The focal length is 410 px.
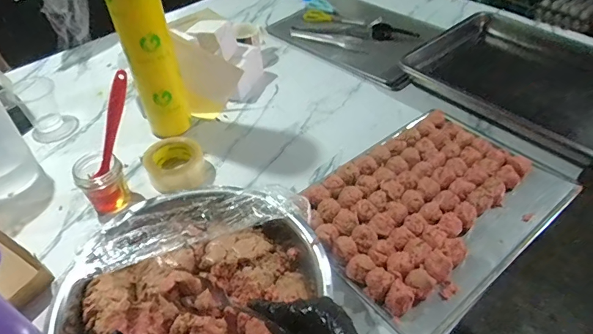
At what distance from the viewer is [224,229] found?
58.5 centimetres

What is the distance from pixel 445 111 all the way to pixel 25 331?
84.8cm

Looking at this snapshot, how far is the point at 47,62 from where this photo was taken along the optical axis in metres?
1.13

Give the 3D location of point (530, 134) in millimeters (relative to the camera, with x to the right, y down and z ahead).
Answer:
(468, -64, 826)

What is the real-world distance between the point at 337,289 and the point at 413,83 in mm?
563

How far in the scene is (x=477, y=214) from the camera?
699mm

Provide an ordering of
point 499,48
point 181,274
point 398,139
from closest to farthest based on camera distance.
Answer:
point 181,274 < point 398,139 < point 499,48

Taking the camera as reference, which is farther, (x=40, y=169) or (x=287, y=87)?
(x=287, y=87)

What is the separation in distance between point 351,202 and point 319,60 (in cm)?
50.5

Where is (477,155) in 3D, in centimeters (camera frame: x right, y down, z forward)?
(34.3, -2.1, 78.6)

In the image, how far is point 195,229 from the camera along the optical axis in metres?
0.59

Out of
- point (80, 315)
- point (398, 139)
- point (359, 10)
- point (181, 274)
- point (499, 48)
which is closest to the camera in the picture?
point (181, 274)

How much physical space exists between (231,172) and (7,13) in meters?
1.00

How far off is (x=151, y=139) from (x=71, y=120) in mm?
227

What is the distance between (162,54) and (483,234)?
65.4cm

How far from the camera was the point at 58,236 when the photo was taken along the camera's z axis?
72.2 cm

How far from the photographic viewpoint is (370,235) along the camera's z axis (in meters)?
0.66

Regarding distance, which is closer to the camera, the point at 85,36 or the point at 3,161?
the point at 3,161

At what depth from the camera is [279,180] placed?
0.80m

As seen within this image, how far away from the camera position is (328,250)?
25.94 inches

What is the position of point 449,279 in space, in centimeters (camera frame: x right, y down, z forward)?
(23.1, 17.0, 62.5)

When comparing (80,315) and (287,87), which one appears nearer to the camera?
(80,315)

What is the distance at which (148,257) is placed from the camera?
0.56 meters
